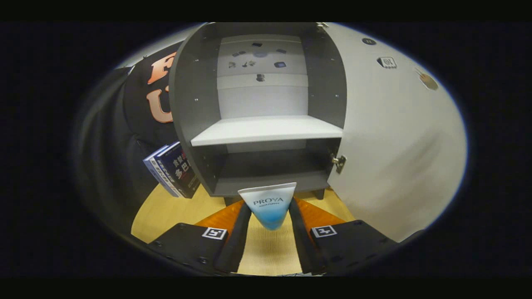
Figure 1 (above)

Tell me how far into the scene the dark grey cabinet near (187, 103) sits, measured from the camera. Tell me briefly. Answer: Roughly 268 mm.
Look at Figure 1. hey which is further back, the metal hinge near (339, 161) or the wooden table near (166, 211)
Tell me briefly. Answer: The wooden table is the farther one.
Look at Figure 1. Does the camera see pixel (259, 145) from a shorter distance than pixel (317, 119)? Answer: No.
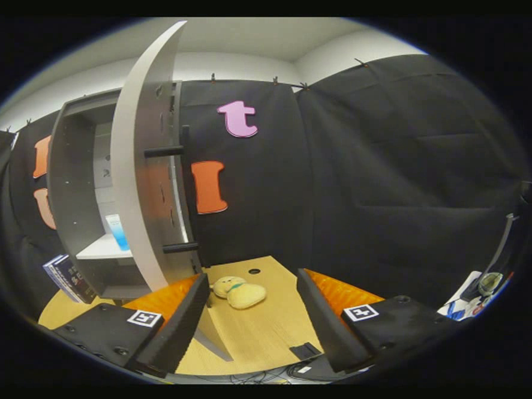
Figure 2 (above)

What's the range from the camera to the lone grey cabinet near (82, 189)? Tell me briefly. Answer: The lone grey cabinet near (82, 189) sits about 473 mm away.
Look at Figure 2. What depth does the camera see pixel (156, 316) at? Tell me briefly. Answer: It's roughly 63 mm from the lens.
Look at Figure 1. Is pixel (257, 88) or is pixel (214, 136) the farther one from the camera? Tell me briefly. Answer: pixel (257, 88)
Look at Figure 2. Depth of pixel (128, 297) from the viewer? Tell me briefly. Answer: I'd estimate 478 mm.
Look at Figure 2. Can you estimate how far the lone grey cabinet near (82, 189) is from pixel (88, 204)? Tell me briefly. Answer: The distance is about 73 mm.
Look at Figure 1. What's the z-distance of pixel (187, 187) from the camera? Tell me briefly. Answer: I'd estimate 495 mm.
